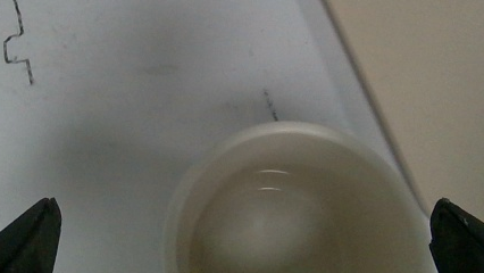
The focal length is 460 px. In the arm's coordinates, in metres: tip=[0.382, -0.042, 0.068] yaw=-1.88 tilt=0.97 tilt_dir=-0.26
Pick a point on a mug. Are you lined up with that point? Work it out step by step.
Mug: at (302, 254)
Spot straight below the gripper: (222, 272)
Error right in the image ≈ 0.042 m
Error up in the image ≈ 0.009 m
Image right, in the arm's axes = (cos(yaw), sin(yaw)) = (cos(-1.88), sin(-1.88)) = (-0.304, -0.953)
Image up, in the arm's axes = (-sin(yaw), cos(yaw)) = (0.953, -0.304)
Move = error right × image right + error up × image up = 0.042 × (-0.304, -0.953) + 0.009 × (0.953, -0.304) = (-0.004, -0.043) m
New position = tip + move = (0.382, -0.042) + (-0.004, -0.043) = (0.378, -0.085) m
Length of the move = √((-0.004)² + (-0.043)²) = 0.043 m
Lined up (within 0.02 m)? 0.043 ≥ 0.02, so no
